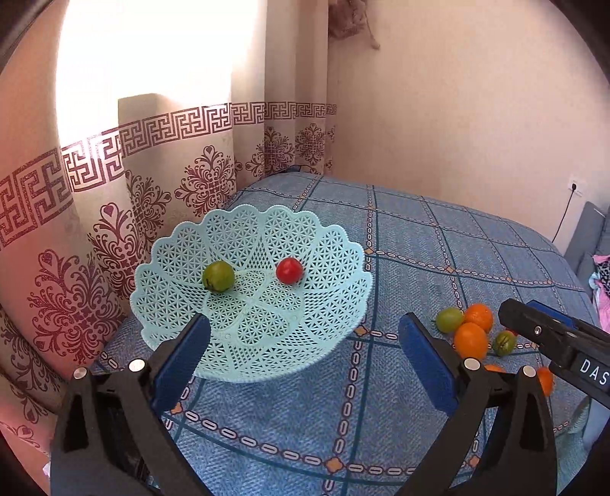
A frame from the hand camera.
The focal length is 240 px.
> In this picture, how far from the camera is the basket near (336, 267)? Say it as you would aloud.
twenty-four centimetres
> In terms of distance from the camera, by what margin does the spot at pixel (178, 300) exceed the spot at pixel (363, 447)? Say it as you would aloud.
nine centimetres
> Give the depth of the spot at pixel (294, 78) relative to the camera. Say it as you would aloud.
fifty centimetres
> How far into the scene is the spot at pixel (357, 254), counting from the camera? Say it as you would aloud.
twenty-two centimetres
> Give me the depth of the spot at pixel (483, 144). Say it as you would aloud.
eighty-one centimetres
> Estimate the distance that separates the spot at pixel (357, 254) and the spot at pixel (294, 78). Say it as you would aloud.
fifty-four centimetres
